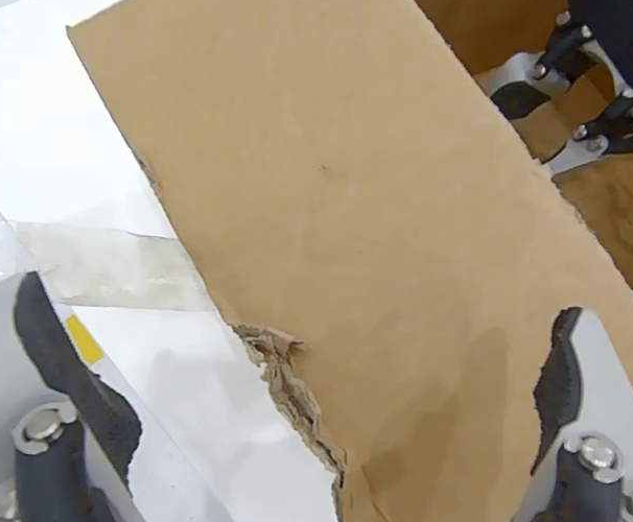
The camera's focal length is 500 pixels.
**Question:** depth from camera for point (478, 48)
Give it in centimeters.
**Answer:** 36.3 cm.

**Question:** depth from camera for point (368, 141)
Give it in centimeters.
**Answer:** 17.3 cm.

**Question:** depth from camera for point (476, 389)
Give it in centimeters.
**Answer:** 15.3 cm.

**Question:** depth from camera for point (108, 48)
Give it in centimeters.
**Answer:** 18.0 cm.

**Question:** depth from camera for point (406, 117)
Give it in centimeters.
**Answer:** 17.6 cm.

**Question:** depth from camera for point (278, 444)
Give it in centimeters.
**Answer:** 27.0 cm.

